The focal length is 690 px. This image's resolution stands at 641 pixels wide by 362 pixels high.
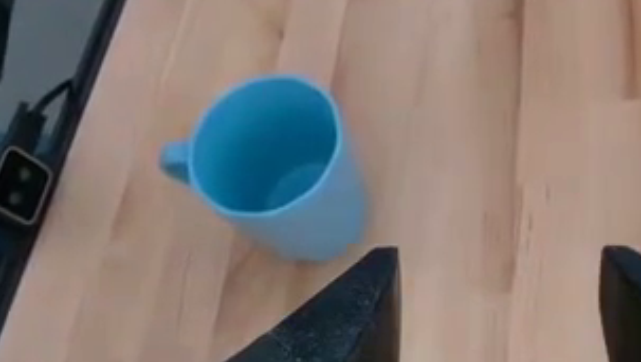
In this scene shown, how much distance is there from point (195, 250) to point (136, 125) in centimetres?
11.9

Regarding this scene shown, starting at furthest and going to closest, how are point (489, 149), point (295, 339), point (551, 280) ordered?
point (489, 149) → point (551, 280) → point (295, 339)

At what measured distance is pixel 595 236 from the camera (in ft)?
1.318

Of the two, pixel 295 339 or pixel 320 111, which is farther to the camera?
pixel 320 111

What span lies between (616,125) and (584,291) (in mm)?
115

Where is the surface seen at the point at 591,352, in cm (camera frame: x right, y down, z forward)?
(15.3, 9.8, 37.4)

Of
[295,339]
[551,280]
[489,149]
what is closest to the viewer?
[295,339]

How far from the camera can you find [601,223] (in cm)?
40.4

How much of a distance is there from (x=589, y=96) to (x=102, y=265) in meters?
0.345

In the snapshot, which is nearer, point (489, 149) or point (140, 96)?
point (489, 149)

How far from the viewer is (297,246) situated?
0.419 meters

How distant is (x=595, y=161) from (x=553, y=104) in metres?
0.051

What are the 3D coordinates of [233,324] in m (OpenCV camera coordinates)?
(-0.051, 0.089, 0.446)

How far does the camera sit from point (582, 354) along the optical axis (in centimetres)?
37.5

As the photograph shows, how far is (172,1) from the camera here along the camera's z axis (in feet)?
1.941

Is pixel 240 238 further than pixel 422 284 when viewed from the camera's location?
Yes

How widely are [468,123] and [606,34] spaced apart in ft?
0.392

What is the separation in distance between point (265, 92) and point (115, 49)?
220mm

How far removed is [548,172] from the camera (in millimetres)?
429

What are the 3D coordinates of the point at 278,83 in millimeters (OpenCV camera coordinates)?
(-22, -56, 405)

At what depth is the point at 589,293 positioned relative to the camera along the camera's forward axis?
389mm

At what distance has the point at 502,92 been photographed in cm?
46.5

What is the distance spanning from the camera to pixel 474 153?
0.451 metres
